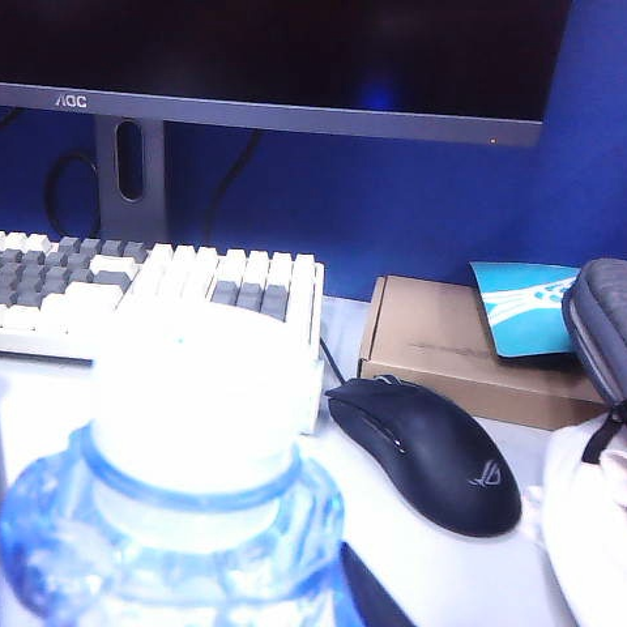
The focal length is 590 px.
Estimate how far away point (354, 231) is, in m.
0.536
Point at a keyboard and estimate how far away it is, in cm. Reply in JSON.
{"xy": [45, 294], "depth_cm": 44.0}
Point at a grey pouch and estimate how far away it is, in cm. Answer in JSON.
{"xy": [605, 301], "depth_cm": 28.7}
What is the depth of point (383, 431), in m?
0.328
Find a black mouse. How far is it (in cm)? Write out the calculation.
Position in the image: (436, 453)
Endpoints: (367, 378), (506, 531)
Size in pixels = sqrt((506 - 367)^2 + (531 - 378)^2) = 207 px
Physical size: about 11.1 cm
Distance from the camera = focal length * physical size / size in pixels = 590 * 11.1 / 207 = 31.6 cm
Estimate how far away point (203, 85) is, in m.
0.394
